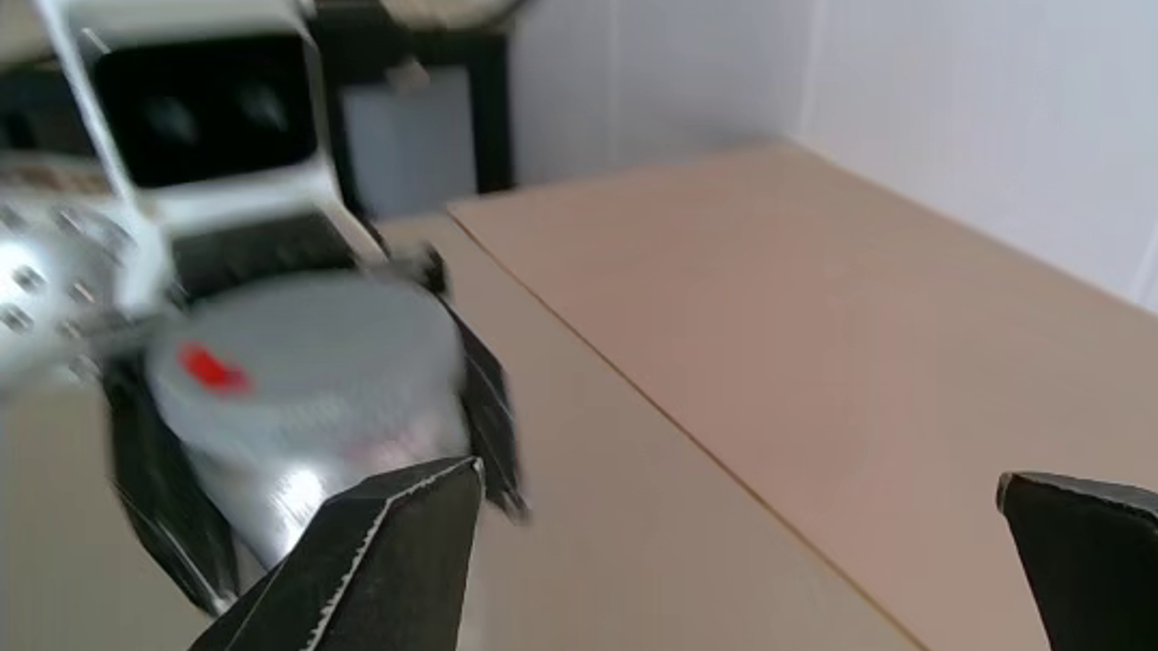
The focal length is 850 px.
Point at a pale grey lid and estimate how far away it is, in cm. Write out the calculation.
Pixel: (304, 364)
Opposite edges: (152, 384), (461, 345)
Size in pixels = √((461 − 152)² + (384 − 345)²) = 311 px
Real size ≈ 5.0 cm
Depth = focal length × real size ÷ size in pixels = 850 × 5.0 ÷ 311 = 13.7 cm
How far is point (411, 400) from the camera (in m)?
0.14
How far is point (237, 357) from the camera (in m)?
0.14
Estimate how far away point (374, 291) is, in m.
0.17
